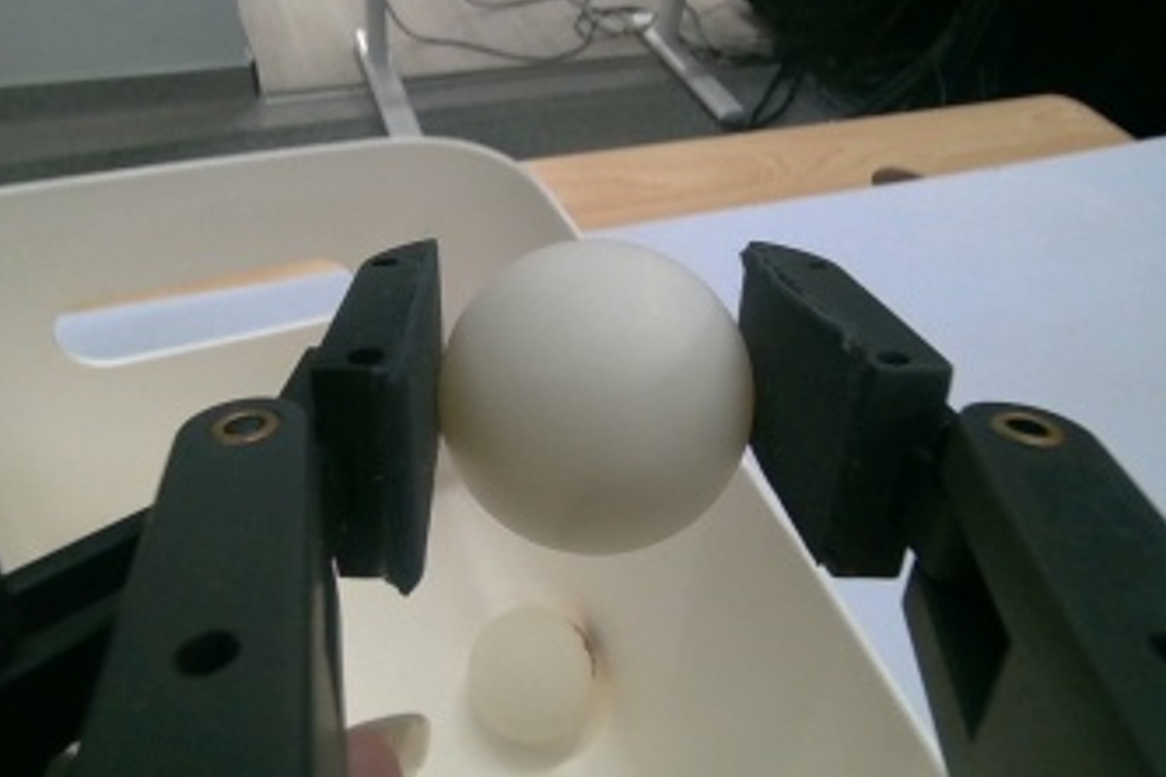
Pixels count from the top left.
**How wide is the small white ball at <530, 677>, so I know how far to open the claw?**
42 mm

**Which of these is closer to the viewer: the smooth off-white ball at <621, 404> or the small white ball at <530, 677>?**
the smooth off-white ball

**If I drew a straight line from the small white ball at <530, 677> to the smooth off-white ball at <621, 404>, how long would it be?**
189 mm

